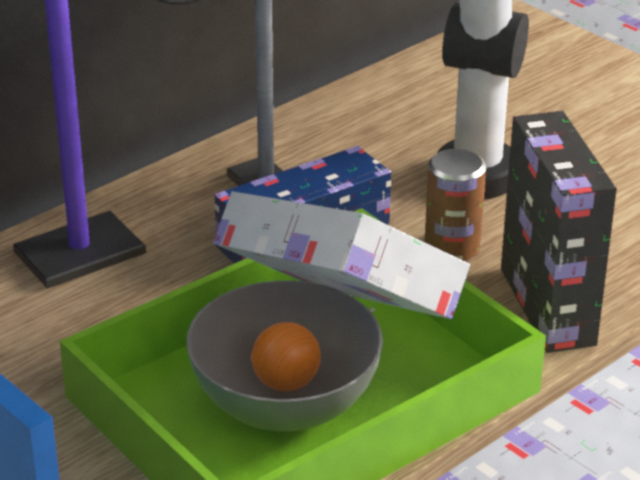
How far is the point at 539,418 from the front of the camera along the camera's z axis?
3.085m

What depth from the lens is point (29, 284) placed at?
1929 mm

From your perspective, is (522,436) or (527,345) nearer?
(527,345)

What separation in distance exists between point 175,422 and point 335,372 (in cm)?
17.8

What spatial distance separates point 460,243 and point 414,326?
13.7 cm

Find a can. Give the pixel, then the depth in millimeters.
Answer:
(455,203), 1914 millimeters

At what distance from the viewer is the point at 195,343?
173.2cm

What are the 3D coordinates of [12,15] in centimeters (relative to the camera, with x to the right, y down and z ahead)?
(-35.3, -25.8, 193.2)

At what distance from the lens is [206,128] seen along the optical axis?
2235 millimetres

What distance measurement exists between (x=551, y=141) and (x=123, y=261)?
523 millimetres

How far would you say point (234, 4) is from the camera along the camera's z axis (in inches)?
85.49

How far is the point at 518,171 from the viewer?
6.052 ft

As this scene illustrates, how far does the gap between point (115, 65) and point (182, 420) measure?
0.539 metres

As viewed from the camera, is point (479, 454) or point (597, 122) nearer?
point (597, 122)

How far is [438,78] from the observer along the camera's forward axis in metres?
2.329

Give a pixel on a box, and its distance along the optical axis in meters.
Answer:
[557, 229], 1.741 meters

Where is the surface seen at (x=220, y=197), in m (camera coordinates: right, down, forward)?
(-0.115, -0.049, 1.943)

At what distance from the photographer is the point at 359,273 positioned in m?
1.592

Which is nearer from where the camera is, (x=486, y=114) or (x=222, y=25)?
(x=486, y=114)
